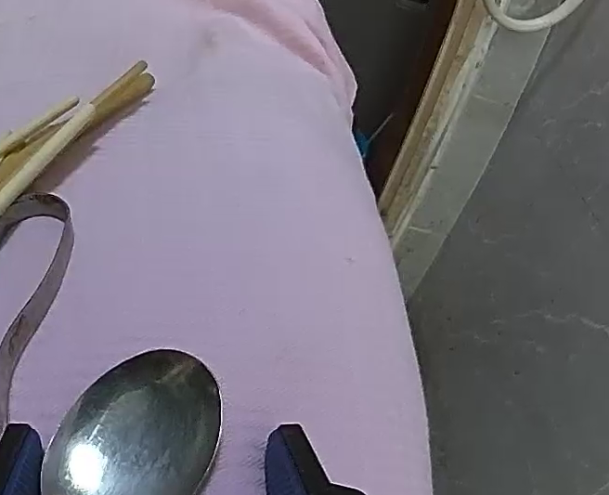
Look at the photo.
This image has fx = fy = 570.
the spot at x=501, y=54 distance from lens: 88.3 centimetres
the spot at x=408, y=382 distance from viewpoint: 16.4 centimetres
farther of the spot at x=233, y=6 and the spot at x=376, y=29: the spot at x=376, y=29
